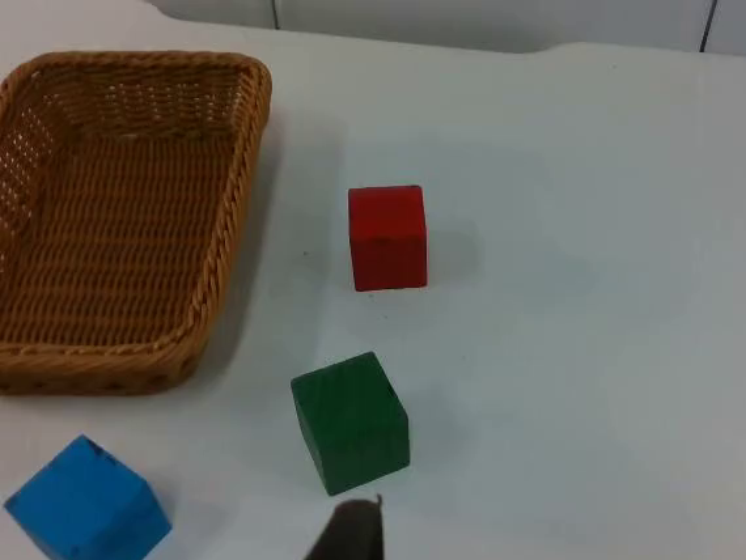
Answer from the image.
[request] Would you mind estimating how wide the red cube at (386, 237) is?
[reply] Around 4.8 centimetres, I'd say.
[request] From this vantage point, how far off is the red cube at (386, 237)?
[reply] 49.7 centimetres or so.
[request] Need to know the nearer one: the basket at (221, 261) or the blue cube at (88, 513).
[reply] The blue cube sits closer.
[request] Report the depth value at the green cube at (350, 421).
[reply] About 40.9 centimetres.
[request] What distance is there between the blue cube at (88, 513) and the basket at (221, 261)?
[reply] Roughly 15.9 centimetres in a straight line.
